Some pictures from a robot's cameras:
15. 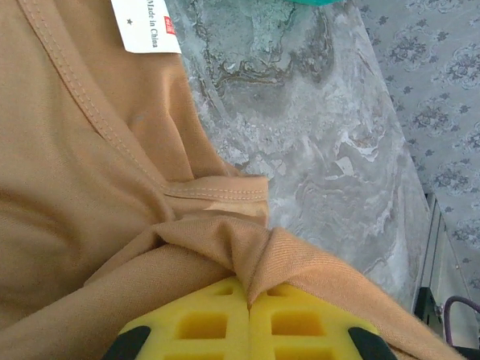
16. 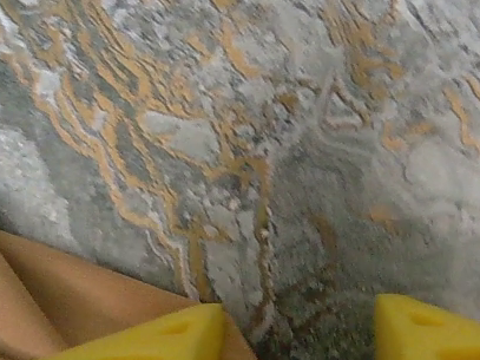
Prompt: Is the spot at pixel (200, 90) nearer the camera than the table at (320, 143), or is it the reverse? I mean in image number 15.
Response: The spot at pixel (200, 90)

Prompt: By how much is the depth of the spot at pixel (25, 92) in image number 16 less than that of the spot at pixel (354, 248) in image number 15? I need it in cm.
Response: 19.2 centimeters

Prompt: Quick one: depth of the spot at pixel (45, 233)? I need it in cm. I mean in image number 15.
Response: 10.8 centimeters

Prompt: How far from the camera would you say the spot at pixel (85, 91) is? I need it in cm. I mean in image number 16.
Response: 9.5 centimeters

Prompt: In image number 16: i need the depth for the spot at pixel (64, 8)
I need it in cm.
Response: 9.3 centimeters

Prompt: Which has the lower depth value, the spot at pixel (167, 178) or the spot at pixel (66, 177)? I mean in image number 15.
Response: The spot at pixel (66, 177)

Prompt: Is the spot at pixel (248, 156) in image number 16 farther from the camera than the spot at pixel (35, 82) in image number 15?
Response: No

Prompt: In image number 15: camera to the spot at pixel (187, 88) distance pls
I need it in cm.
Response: 16.1 centimeters

